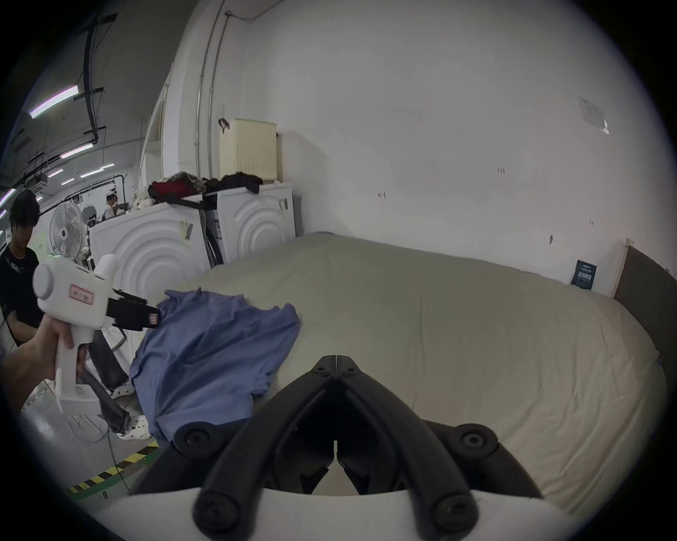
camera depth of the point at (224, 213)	0.893 meters.
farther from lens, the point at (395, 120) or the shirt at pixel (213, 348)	The point at (395, 120).
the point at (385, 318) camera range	0.465 meters.
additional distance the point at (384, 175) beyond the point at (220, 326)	0.609 meters.
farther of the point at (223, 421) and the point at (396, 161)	The point at (396, 161).
